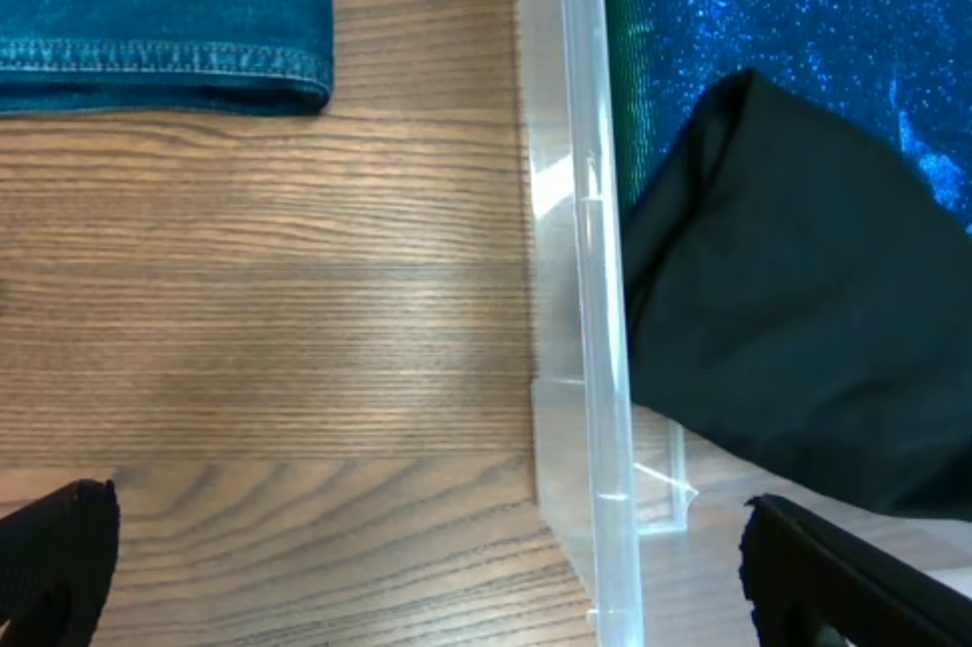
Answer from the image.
The lateral shift required before the jaws line up with the container located at [622, 539] is 5.3 cm to the right.
The container located at [622, 539] lies at roughly 17.4 cm from the camera.
In the gripper frame, the vertical correction needed to align with the container located at [622, 539] is 6.5 cm down.
